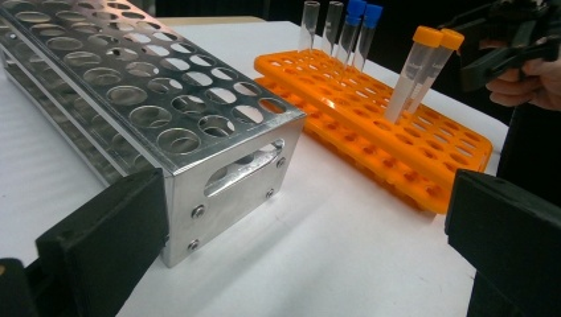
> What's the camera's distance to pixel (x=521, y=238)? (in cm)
6.3 centimeters
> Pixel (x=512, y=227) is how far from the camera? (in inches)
2.5 inches
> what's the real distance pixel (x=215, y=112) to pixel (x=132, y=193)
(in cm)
9.7 centimeters
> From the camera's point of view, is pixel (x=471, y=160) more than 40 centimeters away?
Nope
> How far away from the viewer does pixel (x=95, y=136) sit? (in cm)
17.1 centimeters
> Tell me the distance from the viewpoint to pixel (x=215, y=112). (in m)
0.159 meters
